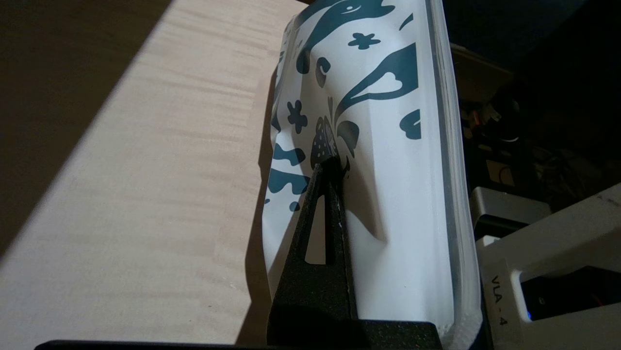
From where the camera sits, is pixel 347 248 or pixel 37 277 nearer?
pixel 347 248

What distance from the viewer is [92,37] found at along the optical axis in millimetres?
204

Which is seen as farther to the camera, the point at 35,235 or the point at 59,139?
the point at 59,139

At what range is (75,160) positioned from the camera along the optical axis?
0.520ft

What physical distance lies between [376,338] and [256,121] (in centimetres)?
17.2

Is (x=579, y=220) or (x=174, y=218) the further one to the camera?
(x=579, y=220)

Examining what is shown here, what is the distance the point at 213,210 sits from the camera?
0.552 feet

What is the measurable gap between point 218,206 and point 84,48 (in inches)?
5.41

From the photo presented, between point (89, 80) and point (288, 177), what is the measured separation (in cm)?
13.9

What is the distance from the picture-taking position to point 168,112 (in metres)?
0.192

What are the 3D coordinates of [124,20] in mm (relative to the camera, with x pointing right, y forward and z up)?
(-134, 221, 112)

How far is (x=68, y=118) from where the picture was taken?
0.169 meters

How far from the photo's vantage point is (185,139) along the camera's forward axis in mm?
186

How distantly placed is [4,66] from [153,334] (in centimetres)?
17.0

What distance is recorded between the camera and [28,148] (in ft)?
0.505

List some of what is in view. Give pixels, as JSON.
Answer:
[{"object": "bag", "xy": [388, 160]}]

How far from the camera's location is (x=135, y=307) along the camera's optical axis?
13.3 centimetres

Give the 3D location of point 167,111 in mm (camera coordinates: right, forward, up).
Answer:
(-89, 192, 41)
